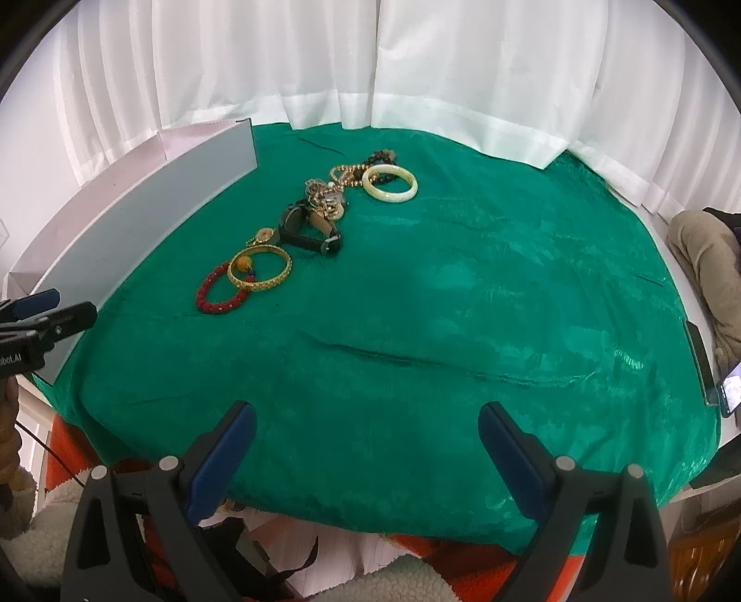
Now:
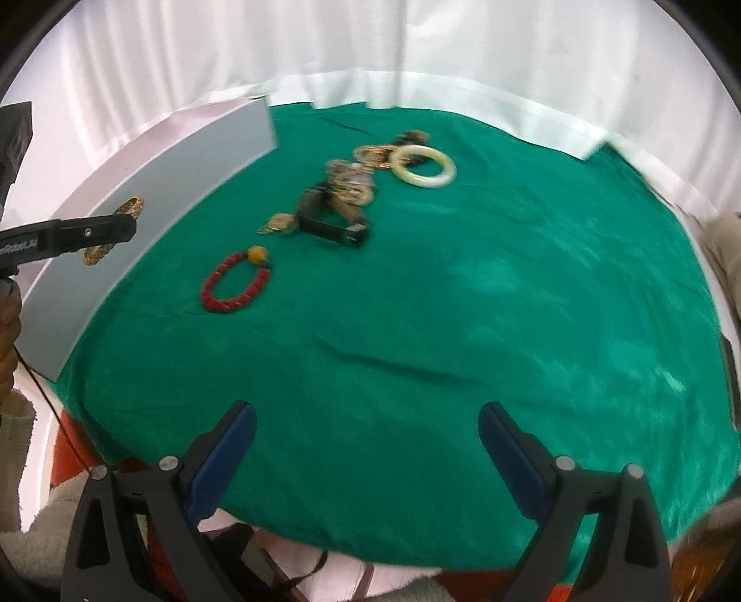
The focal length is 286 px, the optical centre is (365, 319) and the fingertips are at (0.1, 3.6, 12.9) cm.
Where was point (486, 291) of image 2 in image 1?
[446, 290]
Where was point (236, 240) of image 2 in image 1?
[224, 251]
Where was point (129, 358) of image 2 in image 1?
[129, 358]
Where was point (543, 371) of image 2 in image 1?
[499, 353]
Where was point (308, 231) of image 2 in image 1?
[289, 243]
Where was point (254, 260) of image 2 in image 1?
[242, 268]
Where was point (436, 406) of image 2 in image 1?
[405, 384]
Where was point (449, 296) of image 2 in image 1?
[413, 294]
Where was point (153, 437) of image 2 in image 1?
[153, 430]
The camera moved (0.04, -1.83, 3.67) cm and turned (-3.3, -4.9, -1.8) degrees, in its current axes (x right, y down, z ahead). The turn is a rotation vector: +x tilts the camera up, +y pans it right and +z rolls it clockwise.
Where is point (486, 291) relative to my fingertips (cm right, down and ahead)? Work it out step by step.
In image 1: (446, 290)
Lens distortion: small
With the camera's turn undone = (446, 290) rotated by (3.3, 4.9, 1.8) degrees = (475, 275)
Disparity in y = 275 − 291 = -16 px
Pixels from centre = 275 − 319 = -44 px
Depth = (focal length × move down − pixels from centre × move ahead) / disparity = (286 × (-1.83) − (-44) × 3.67) / (-16) = (-523.38 − (-161.48)) / (-16) = -361.9 / (-16) = 22.6 cm
Right of the camera ≈ 10.2 cm
Down from the camera ≈ -2.3 cm
From the fingertips = (right, down, depth) − fingertips = (10.2, -2.3, 22.6) − (0.1, 3.6, 12.9) = (10.1, -5.9, 9.7) cm
Between the fingers? no
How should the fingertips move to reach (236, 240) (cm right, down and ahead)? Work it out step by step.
In image 1: (224, 251)
Lens distortion: too large to triangulate
Depth by eye ≈ 27.3 cm
Right of the camera ≈ -13.8 cm
Down from the camera ≈ -8.5 cm
From the fingertips = (right, down, depth) − fingertips = (-13.8, -8.5, 27.3) − (0.1, 3.6, 12.9) = (-13.9, -12.1, 14.4) cm
Between the fingers? no
